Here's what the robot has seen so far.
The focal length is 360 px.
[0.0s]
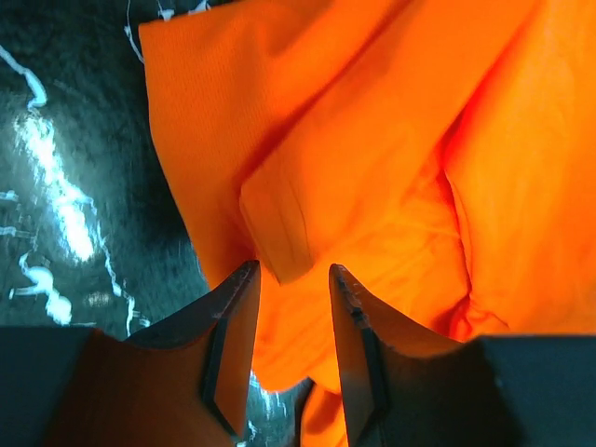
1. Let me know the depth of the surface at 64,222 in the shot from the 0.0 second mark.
about 13.5 cm
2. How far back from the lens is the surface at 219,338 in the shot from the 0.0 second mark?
about 8.1 cm
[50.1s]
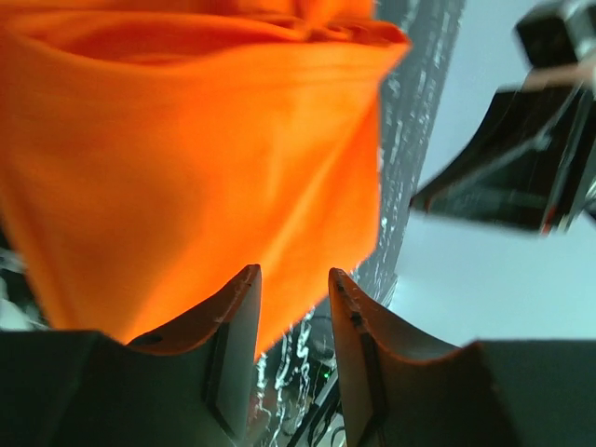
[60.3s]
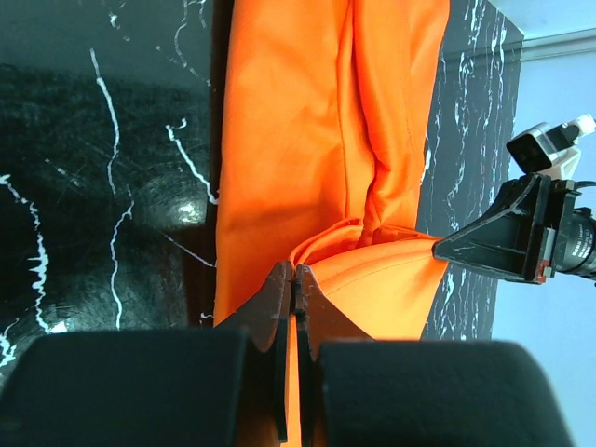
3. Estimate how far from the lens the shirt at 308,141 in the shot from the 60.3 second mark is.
about 21.6 cm
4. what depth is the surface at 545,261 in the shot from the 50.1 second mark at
about 64.9 cm
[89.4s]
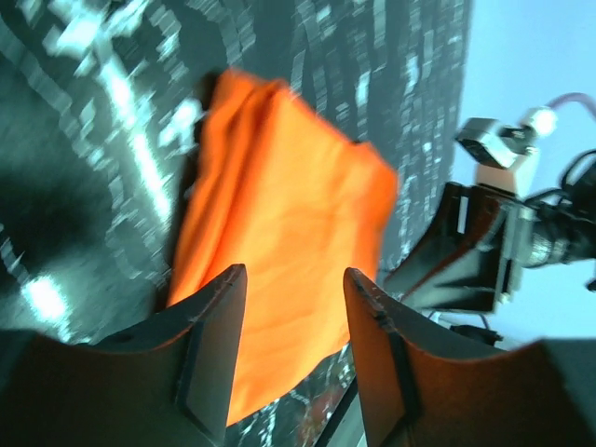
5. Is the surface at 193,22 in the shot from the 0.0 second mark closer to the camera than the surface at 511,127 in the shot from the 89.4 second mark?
yes
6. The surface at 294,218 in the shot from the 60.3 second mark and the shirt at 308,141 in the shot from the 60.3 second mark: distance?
about 4.7 cm
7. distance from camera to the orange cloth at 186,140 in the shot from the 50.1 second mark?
about 12.1 cm
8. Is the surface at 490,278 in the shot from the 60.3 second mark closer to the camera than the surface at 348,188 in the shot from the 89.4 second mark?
no
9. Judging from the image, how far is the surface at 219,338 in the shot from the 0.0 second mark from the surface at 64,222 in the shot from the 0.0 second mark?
about 9.3 cm
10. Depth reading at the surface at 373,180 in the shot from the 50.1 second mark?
about 26.1 cm
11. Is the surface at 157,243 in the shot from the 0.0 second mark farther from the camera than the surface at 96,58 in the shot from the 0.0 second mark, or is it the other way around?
the surface at 157,243 in the shot from the 0.0 second mark
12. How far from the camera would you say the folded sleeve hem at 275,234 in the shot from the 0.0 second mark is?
about 13.9 cm
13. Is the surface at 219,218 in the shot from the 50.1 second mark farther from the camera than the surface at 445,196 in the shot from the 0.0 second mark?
no
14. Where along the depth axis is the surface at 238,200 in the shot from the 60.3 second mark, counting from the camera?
about 18.6 cm
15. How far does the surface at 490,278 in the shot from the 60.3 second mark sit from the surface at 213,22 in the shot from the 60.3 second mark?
about 63.2 cm
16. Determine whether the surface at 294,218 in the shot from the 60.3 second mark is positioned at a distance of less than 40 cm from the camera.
yes
